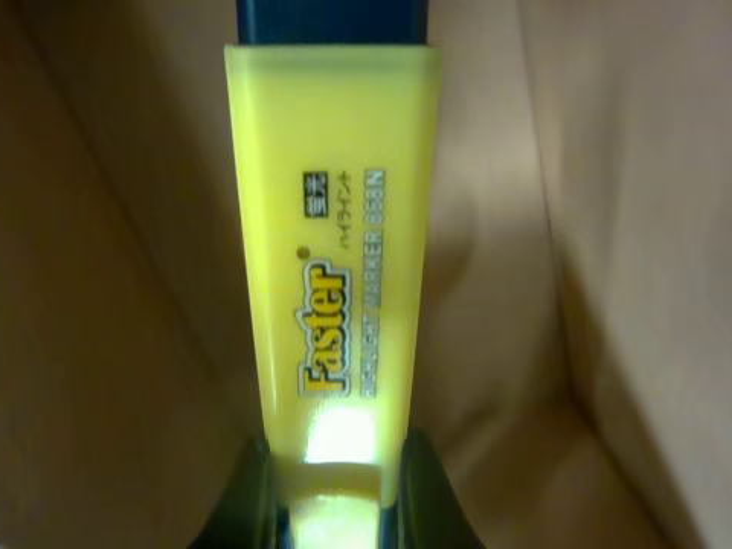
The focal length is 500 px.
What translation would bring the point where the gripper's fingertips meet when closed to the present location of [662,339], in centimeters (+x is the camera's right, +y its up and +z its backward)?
(7.4, 1.9, -2.3)

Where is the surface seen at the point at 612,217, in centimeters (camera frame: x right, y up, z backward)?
(6.1, 1.4, -12.5)

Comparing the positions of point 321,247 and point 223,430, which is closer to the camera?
point 321,247

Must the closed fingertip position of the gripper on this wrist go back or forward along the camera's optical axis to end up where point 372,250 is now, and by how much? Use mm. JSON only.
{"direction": "back", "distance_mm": 32}

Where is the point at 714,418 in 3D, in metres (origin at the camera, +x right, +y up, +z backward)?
(0.072, -0.030, -0.106)

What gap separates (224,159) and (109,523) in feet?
0.34

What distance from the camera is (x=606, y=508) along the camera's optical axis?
159 mm

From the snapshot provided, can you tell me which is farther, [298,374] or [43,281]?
[43,281]

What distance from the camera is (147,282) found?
156 mm

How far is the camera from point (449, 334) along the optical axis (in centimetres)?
18.5

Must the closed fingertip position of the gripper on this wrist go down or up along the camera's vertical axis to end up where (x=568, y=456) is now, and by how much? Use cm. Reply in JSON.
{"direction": "down", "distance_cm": 3.0}

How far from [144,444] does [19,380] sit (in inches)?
1.77

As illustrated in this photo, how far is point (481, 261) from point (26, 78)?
0.14 meters

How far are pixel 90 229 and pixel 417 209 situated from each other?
110mm

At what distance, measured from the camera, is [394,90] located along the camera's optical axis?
0.182 ft

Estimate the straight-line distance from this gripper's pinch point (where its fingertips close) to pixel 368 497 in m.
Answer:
0.03

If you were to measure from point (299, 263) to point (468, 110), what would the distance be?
0.11 m

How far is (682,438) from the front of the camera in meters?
0.12

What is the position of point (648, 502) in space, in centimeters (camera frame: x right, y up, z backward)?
(8.3, -6.7, -15.0)

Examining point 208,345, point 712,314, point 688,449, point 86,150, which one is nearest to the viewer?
point 712,314

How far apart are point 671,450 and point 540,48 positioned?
0.364 feet

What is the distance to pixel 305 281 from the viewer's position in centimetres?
6.4

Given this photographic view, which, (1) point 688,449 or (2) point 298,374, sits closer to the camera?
(2) point 298,374

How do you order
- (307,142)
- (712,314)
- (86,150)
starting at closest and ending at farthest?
(307,142)
(712,314)
(86,150)

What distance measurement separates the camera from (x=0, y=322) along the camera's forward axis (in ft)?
0.31

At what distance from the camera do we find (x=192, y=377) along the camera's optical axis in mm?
169

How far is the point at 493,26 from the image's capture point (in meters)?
0.14
